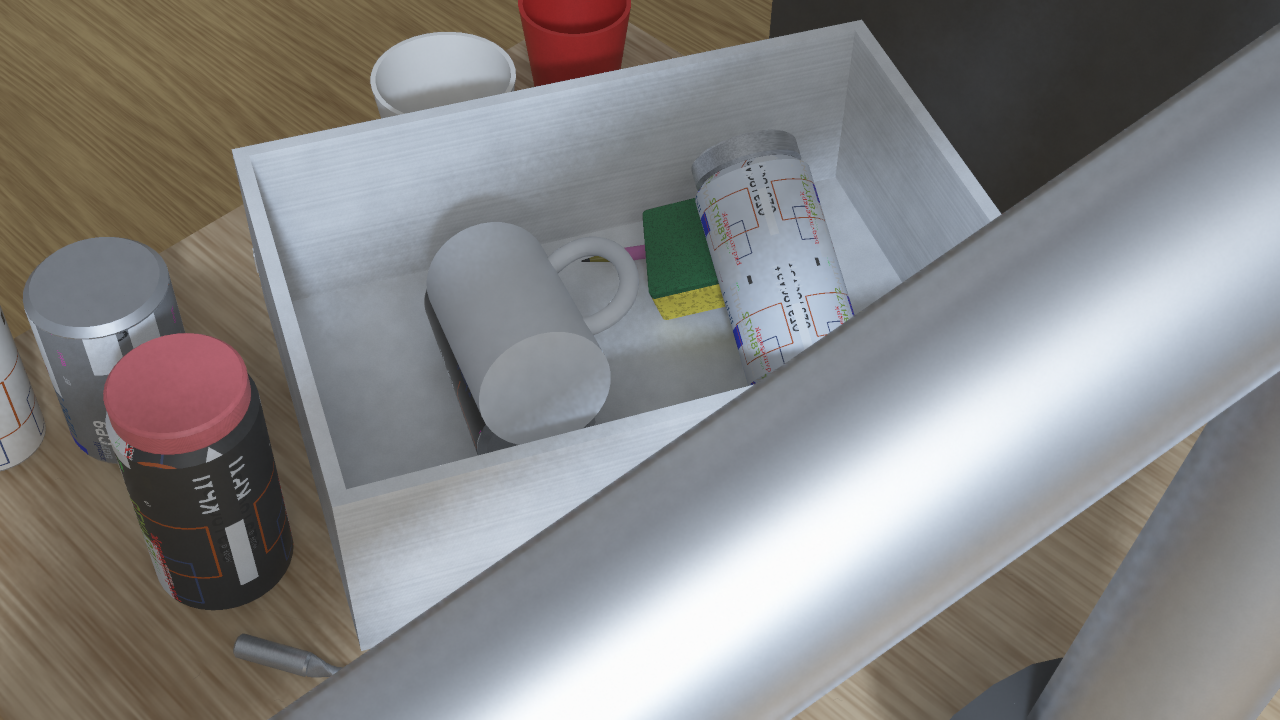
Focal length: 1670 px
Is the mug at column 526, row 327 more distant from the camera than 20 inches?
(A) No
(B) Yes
(B)
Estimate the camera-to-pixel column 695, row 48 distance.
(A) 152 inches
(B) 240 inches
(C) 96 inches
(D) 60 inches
(C)
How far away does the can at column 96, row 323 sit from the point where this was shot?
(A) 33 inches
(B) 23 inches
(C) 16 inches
(A)
